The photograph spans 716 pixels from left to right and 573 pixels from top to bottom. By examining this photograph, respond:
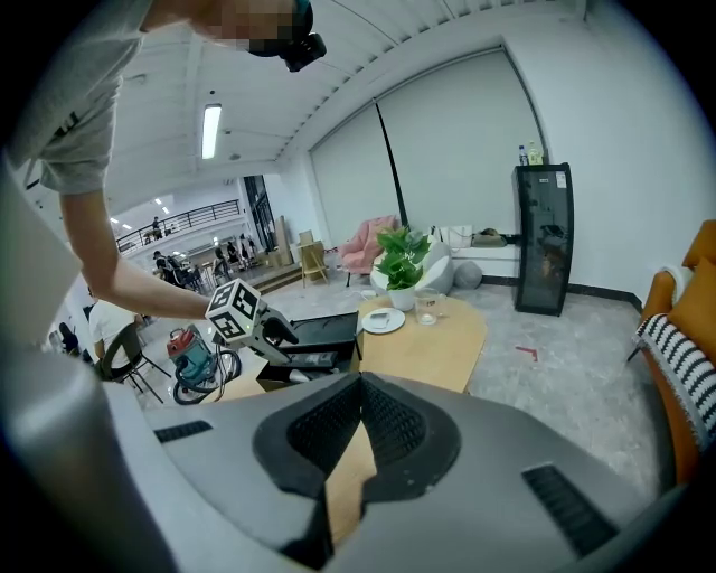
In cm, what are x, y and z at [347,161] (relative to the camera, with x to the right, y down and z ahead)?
(-21.5, -208.1, 236.0)

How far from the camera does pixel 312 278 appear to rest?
10.396 feet

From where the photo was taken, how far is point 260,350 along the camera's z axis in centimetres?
29.5

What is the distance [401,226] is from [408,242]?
1.82 m

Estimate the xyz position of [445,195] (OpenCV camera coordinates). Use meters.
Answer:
(0.980, -1.091, 1.684)

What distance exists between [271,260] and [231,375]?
439.7 cm

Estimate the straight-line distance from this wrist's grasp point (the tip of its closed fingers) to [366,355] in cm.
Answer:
37.0

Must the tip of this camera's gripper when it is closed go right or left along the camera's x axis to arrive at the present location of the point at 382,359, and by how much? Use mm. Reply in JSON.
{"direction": "right", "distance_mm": 63}

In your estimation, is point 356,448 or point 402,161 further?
point 402,161

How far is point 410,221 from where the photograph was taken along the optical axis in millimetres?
2156

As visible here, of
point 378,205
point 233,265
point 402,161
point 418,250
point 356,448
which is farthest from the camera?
point 233,265

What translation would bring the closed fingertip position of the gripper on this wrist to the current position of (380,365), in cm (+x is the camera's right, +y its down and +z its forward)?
(5.8, 13.9, 30.2)

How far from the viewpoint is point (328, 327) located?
0.50 meters

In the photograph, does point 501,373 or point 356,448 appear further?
point 501,373

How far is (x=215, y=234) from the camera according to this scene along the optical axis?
5434mm

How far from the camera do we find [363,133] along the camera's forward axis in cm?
196.0

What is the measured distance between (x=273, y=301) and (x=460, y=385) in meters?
2.77

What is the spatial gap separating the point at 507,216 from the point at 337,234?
2732mm

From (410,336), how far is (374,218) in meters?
2.28

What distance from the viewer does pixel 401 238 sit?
58.4cm

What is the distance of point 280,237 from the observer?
4096 millimetres

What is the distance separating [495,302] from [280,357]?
1.62 metres

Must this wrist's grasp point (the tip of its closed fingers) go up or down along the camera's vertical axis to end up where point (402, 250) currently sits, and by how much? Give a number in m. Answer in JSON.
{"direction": "up", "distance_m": 0.196}

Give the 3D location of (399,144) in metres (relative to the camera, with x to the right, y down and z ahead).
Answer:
(0.500, -1.850, 1.743)

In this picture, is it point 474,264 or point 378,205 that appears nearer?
point 474,264

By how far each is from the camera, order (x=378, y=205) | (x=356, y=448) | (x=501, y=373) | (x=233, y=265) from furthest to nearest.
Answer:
(x=233, y=265), (x=378, y=205), (x=501, y=373), (x=356, y=448)

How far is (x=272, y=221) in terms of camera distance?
529.1 centimetres
